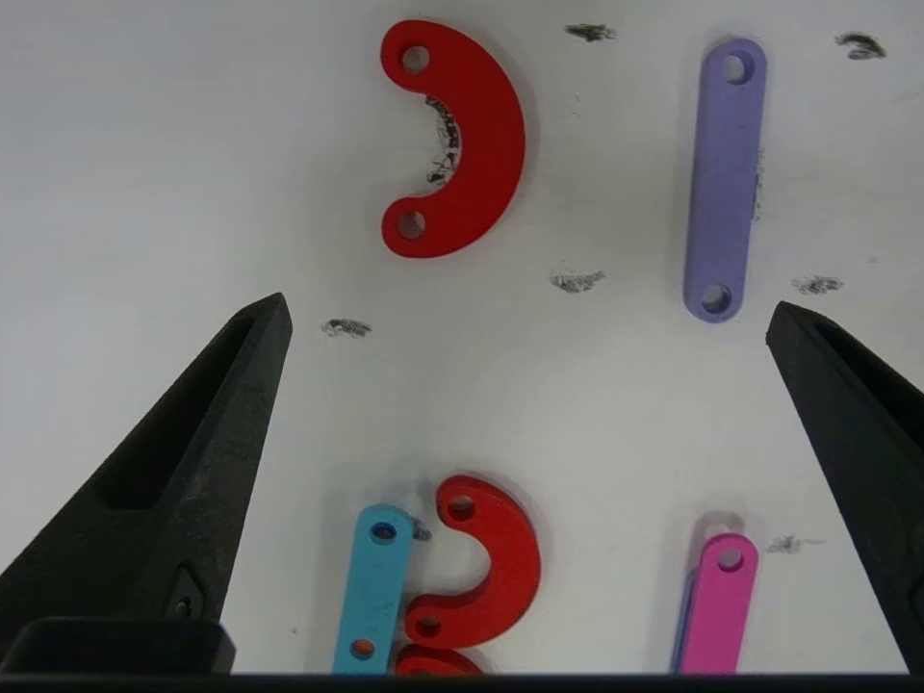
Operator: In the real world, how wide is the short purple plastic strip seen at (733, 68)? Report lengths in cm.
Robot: Best guess: 2.1 cm.
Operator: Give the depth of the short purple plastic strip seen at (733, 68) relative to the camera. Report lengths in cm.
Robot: It's about 19.5 cm away.
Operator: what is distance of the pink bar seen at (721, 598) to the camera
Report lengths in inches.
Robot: Estimated at 8.8 in.
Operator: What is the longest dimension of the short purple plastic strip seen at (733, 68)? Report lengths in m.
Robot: About 0.087 m.
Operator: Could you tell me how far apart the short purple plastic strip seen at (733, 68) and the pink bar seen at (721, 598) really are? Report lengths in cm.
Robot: 18.1 cm
